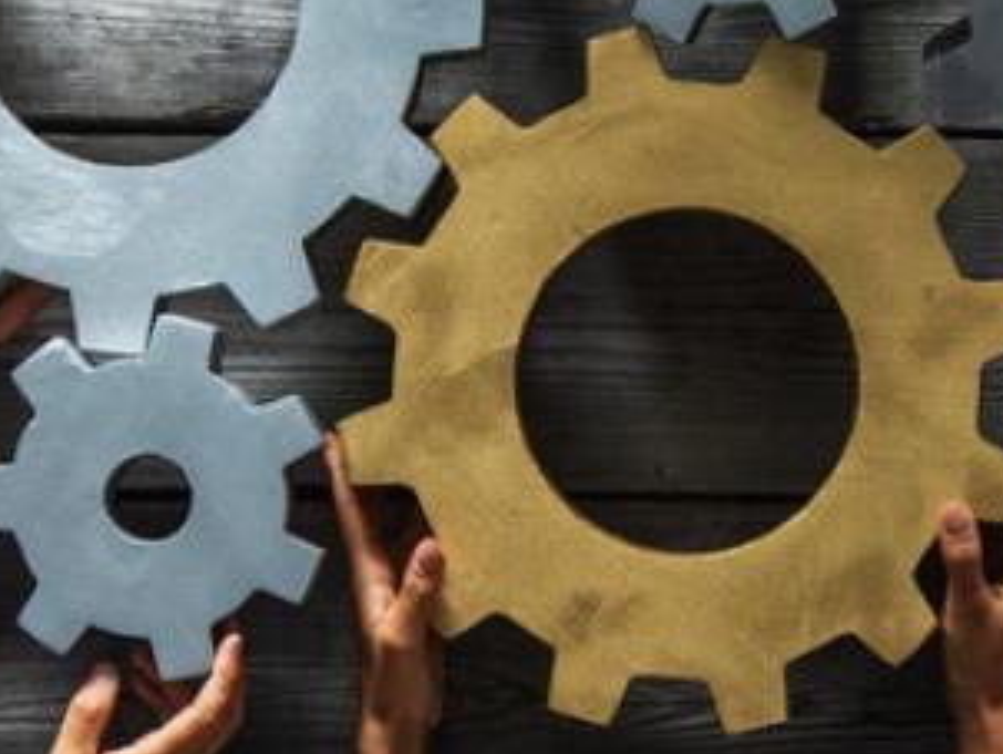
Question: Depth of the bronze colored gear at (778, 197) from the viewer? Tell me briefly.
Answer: About 5.2 ft.

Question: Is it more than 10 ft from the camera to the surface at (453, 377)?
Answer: no

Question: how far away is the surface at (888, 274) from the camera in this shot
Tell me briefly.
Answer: Estimated at 5.1 ft.

